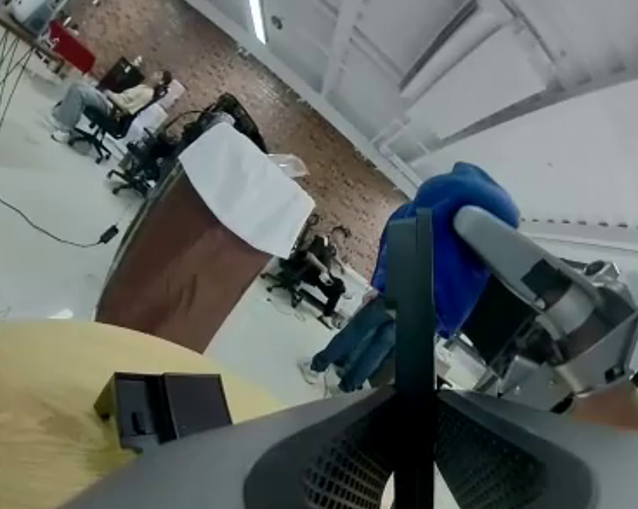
The distance between the camera and the surface at 396,182 comes out to 4.4 metres.
Along the depth axis, the surface at 286,352 lies beyond the surface at 543,257 by 2.3 metres.
Between the surface at 494,310 and the surface at 623,238, the more distant from the lens is the surface at 623,238.
The distance between the camera and the surface at 364,33 comes out to 2.5 metres.
The distance between the camera and the surface at 415,182 comes out to 4.2 metres.
